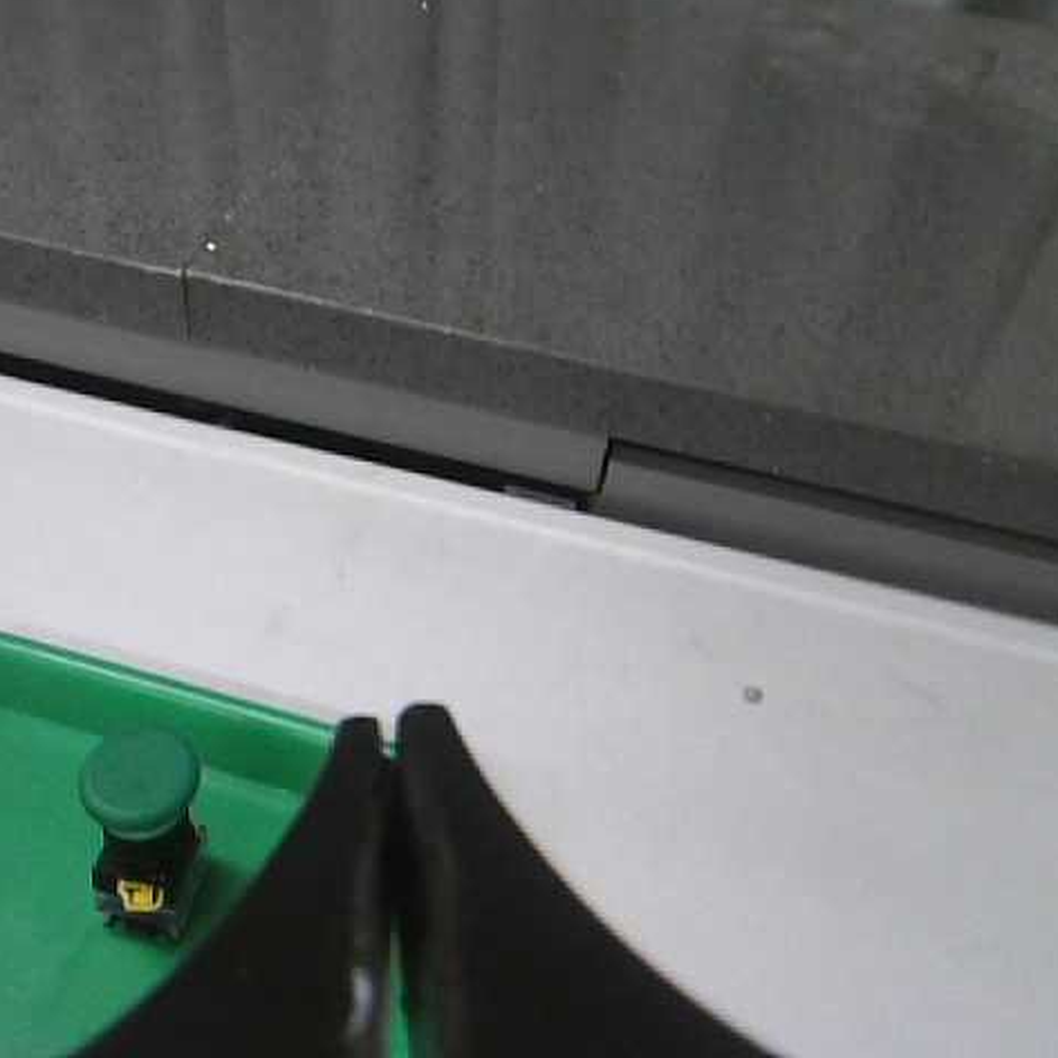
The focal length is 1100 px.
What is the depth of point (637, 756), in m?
0.471
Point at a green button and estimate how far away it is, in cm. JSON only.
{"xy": [137, 776], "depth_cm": 35.9}
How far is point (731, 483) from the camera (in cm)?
55.8
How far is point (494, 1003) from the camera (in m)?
0.065
